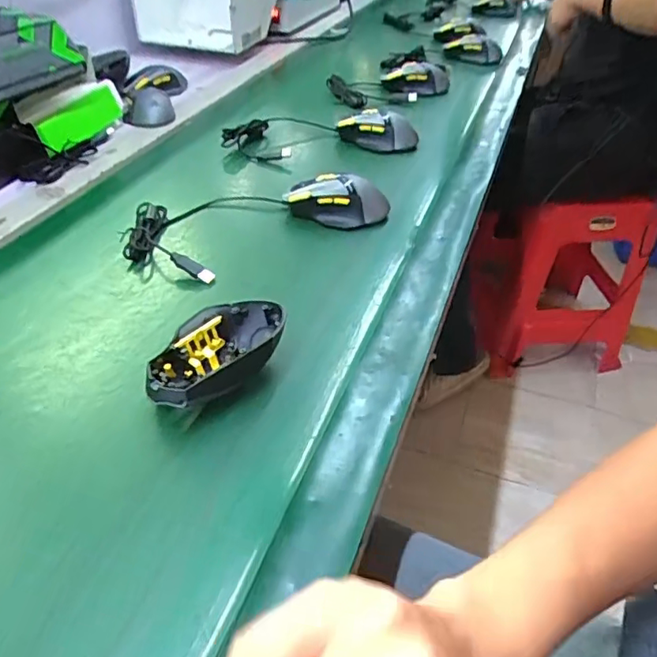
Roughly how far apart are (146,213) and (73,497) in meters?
0.342

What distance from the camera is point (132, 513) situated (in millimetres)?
363

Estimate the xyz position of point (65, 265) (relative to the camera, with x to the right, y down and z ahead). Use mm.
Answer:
(-257, -61, 552)

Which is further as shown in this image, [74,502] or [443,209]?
[443,209]

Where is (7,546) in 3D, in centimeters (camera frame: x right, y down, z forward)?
(-19.3, 13.1, 33.9)

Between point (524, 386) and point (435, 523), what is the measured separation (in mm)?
466

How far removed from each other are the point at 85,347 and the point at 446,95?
0.777 meters

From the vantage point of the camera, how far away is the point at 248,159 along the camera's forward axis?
0.734 m

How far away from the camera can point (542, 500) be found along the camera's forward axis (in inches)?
46.16

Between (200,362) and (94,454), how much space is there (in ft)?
0.317

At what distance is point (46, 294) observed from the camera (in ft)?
1.702

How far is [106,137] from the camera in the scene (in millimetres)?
760

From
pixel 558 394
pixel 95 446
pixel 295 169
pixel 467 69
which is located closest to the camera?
pixel 95 446

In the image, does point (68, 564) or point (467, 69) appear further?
point (467, 69)

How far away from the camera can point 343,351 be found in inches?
18.81

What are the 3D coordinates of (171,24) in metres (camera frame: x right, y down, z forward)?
(-0.303, -0.589, 1.095)

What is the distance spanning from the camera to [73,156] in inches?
27.36

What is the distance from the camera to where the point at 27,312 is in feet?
1.635

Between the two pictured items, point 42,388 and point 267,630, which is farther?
point 42,388

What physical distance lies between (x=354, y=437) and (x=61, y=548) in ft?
0.654

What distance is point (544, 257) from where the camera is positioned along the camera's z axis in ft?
4.486

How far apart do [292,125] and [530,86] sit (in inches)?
31.29

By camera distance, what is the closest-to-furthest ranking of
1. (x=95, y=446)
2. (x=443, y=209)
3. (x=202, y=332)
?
(x=95, y=446) → (x=202, y=332) → (x=443, y=209)
